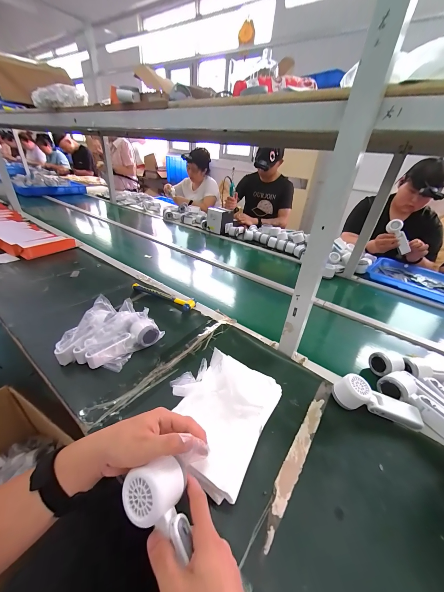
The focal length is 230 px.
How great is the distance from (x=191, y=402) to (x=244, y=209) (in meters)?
1.705

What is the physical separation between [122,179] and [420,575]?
2.930 metres

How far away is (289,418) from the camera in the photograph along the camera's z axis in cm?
45.1

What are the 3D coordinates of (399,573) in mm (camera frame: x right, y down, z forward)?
(227, 354, 289)

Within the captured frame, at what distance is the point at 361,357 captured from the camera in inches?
26.82

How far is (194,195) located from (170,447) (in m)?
2.080

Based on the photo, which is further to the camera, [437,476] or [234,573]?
[437,476]

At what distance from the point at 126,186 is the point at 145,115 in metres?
2.074

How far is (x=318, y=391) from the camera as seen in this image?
0.505 metres

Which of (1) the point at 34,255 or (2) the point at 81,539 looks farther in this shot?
(1) the point at 34,255

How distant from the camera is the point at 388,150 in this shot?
0.805m

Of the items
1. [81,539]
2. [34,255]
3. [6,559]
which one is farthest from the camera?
[34,255]

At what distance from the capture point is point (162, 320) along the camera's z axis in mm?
672

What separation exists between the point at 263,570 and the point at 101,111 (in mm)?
1093

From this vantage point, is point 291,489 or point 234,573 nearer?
point 234,573

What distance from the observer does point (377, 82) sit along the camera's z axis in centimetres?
31.5

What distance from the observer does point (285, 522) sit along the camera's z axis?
322mm

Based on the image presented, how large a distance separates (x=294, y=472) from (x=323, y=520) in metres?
0.063

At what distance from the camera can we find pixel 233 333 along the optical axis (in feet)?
2.045

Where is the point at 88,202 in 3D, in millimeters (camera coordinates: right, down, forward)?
(-1258, -878, 2128)

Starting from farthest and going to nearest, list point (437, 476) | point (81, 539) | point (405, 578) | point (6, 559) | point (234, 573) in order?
point (81, 539) > point (437, 476) > point (405, 578) > point (6, 559) > point (234, 573)

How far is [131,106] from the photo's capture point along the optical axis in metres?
0.613

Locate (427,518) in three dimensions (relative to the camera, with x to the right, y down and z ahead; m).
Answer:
(0.307, 0.332, 0.338)
